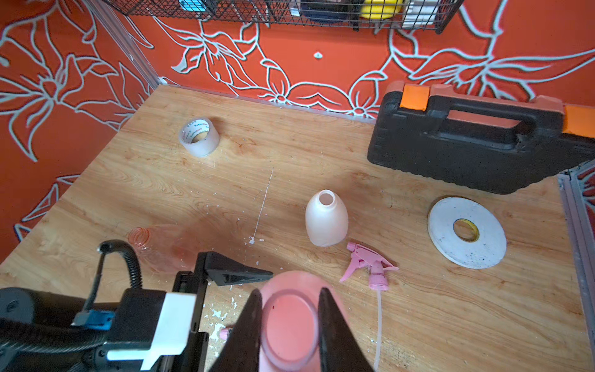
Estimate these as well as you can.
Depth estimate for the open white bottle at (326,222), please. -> 0.323 metres
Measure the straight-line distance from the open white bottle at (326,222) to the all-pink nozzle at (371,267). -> 0.133 metres
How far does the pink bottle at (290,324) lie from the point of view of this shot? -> 0.074 metres
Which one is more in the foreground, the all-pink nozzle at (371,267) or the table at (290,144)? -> the all-pink nozzle
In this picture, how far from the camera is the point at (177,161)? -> 0.572 metres
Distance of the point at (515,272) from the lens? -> 0.352 metres
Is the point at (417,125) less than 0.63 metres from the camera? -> yes
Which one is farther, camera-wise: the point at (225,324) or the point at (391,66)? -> the point at (391,66)
